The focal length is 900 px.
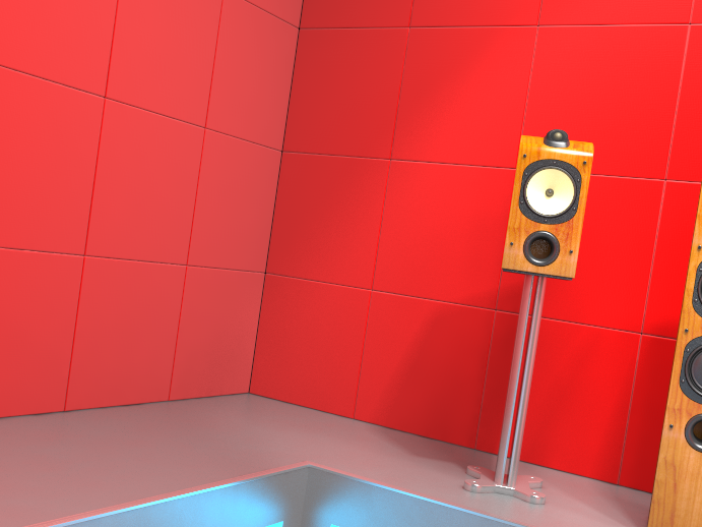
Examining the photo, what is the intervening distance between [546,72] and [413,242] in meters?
0.76

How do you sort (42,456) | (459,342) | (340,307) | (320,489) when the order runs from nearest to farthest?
(42,456) → (320,489) → (459,342) → (340,307)

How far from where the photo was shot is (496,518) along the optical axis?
7.61ft

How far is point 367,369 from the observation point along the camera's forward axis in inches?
135

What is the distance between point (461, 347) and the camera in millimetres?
3245

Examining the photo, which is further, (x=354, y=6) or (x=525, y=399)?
(x=354, y=6)

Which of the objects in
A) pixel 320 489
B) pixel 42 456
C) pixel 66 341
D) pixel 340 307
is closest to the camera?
pixel 42 456

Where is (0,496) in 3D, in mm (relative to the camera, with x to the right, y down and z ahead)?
(-753, 501, 1895)

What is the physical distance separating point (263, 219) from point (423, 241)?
69 cm

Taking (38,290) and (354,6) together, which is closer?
(38,290)

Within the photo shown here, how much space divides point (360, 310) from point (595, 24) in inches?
51.7

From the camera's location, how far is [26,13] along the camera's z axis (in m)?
2.52

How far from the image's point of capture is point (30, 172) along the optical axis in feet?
8.53

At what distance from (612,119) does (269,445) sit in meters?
1.55

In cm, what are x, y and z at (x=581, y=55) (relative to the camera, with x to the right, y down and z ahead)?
(78, -70, 310)

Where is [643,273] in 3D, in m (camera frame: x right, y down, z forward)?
(0.95, 0.03, 2.96)

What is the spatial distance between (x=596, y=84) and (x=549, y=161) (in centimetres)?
65

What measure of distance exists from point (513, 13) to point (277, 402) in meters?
1.71

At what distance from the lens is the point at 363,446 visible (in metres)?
2.98

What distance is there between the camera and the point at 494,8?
3270 millimetres

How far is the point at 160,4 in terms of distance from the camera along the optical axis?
2.98 m

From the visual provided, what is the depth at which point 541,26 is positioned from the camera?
125 inches

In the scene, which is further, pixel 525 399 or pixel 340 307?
pixel 340 307
